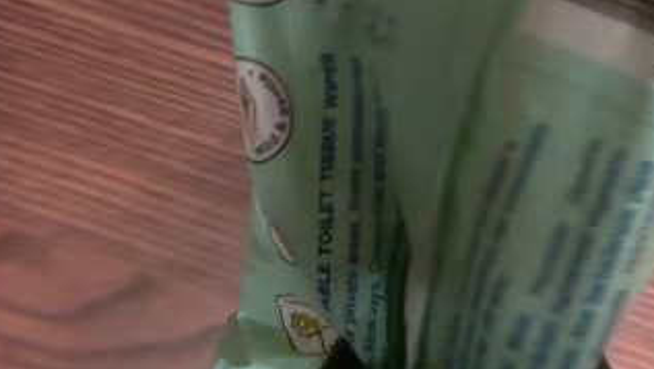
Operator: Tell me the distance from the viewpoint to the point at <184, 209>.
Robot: about 18.9 centimetres
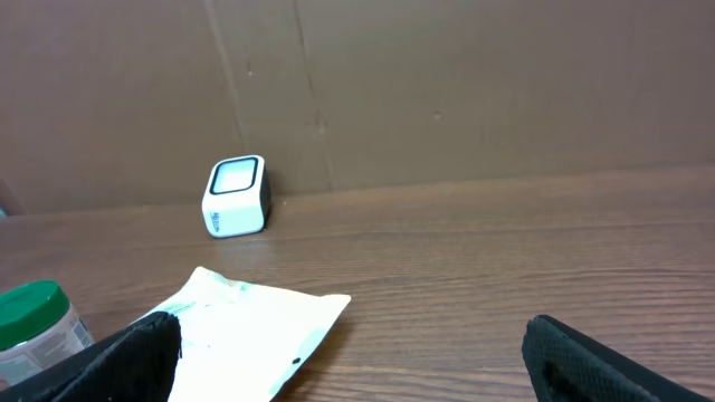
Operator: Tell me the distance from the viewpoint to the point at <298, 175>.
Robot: about 66.6 centimetres
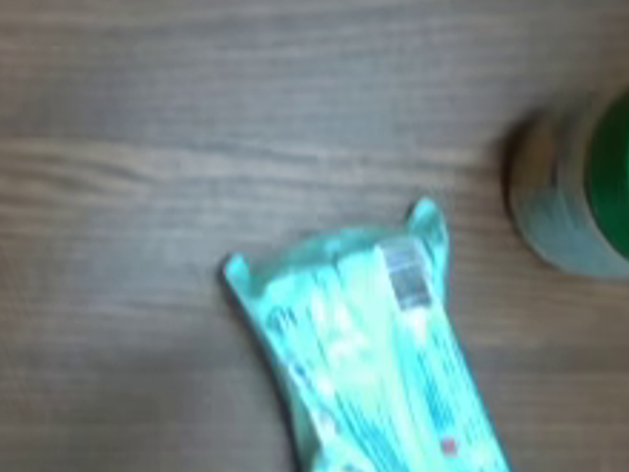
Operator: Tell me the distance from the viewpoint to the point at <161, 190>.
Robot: about 32.6 centimetres
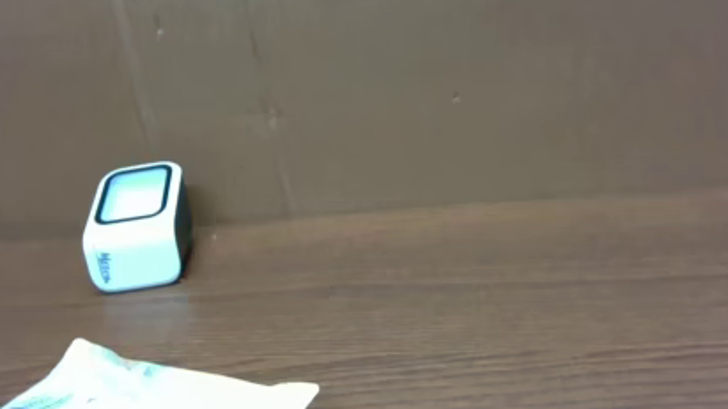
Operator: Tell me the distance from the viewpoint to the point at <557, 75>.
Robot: about 56.4 centimetres
